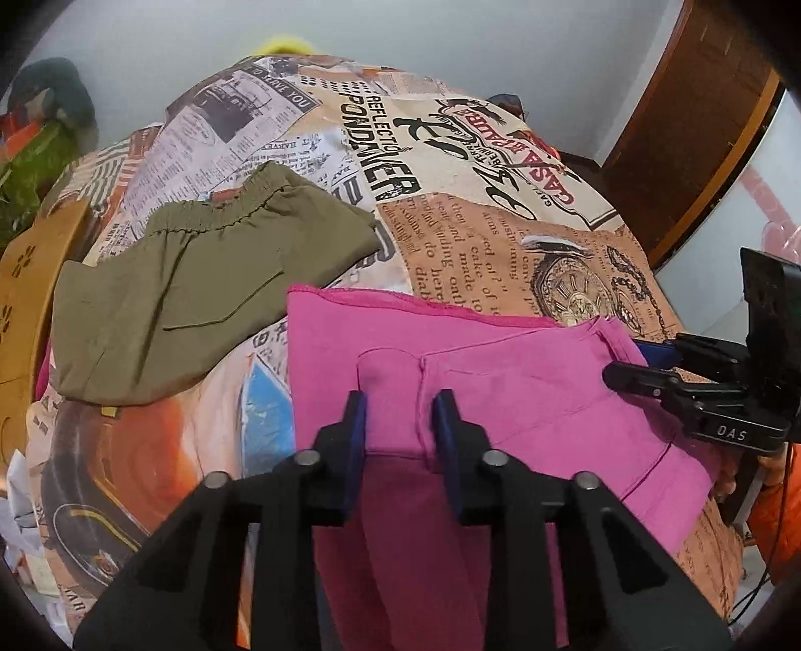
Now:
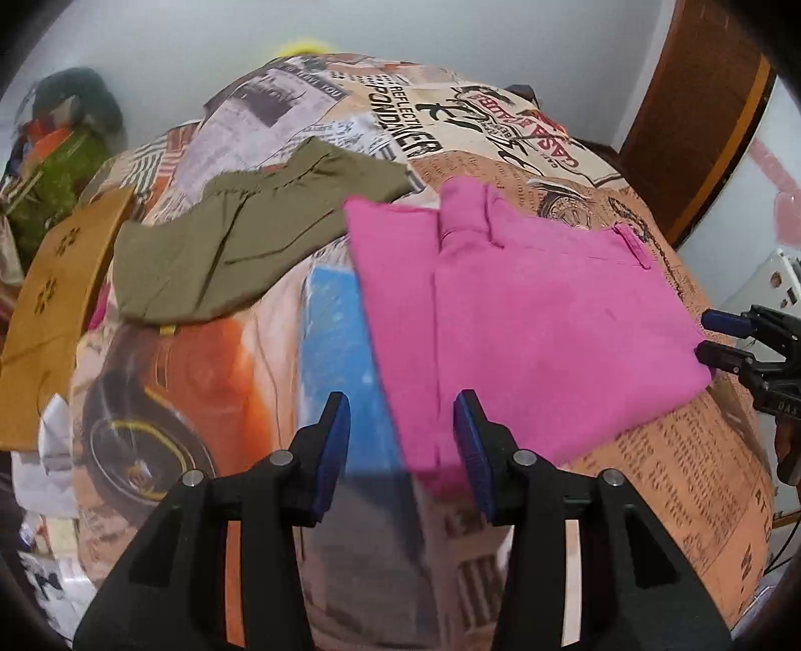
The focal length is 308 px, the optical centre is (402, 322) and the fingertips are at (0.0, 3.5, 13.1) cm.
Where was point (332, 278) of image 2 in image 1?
[269, 399]
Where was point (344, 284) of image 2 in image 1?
[281, 415]
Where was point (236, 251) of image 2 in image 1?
[174, 316]
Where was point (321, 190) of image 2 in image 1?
[274, 234]
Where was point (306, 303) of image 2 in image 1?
[242, 429]
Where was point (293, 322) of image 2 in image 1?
[231, 445]
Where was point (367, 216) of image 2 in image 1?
[309, 312]
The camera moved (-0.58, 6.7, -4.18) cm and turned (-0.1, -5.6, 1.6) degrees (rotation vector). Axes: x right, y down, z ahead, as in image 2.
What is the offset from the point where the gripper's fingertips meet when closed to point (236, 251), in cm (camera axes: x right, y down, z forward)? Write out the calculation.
In image 1: (174, 316)
Lens distortion: too large to triangulate
Depth by eye ≈ 26.2 cm
Right of the camera ≈ -16.1 cm
Down from the camera ≈ -6.9 cm
From the fingertips = (right, down, depth) − fingertips = (-16.1, -6.9, 26.2) − (0.0, 3.5, 13.1) = (-16.1, -10.4, 13.1) cm
Is that point where the fingertips would close? no
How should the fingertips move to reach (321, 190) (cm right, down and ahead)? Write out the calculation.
In image 1: (274, 234)
Lens distortion: too large to triangulate
Depth by eye ≈ 30.3 cm
Right of the camera ≈ -8.7 cm
Down from the camera ≈ -14.3 cm
From the fingertips = (right, down, depth) − fingertips = (-8.7, -14.3, 30.3) − (0.0, 3.5, 13.1) = (-8.7, -17.8, 17.2) cm
Is that point where the fingertips would close? no
